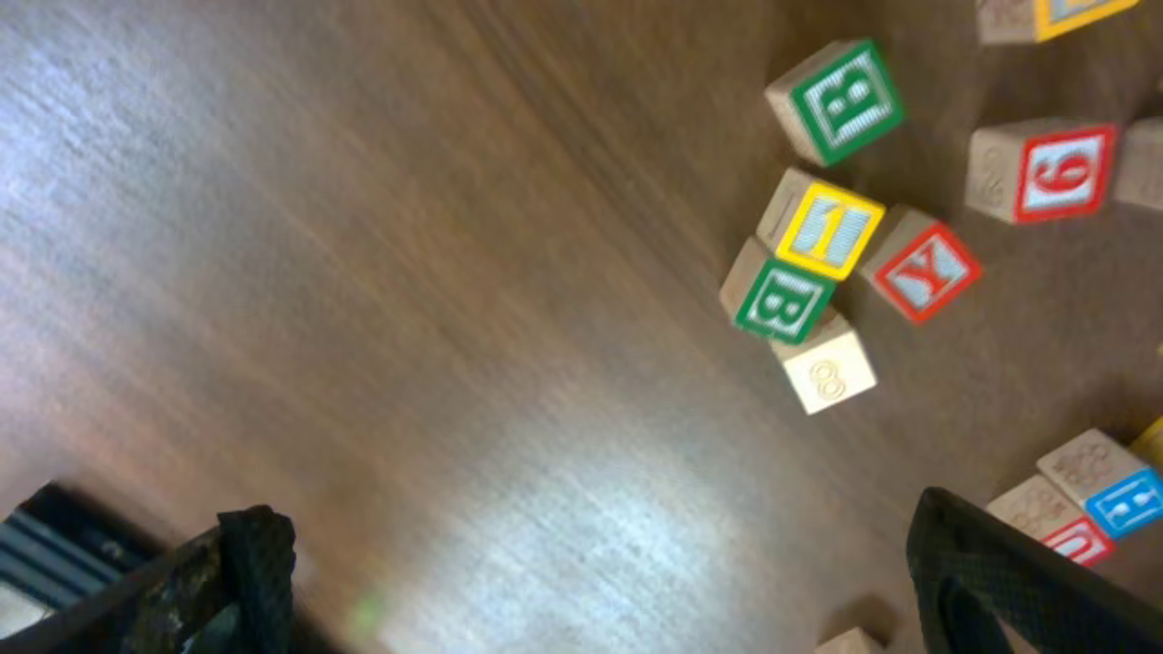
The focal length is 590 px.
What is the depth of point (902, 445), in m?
0.29
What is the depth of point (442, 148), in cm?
23.6
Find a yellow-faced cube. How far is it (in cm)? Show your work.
Pixel: (818, 226)
Endpoints: (769, 206), (866, 246)
Size in the image = sqrt((866 - 769)**2 + (246 - 206)**2) = 105 px
Real size ~ 3.9 cm
Distance = focal length * real size / size in the image = 590 * 3.9 / 105 = 21.9 cm
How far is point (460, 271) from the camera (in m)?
0.26
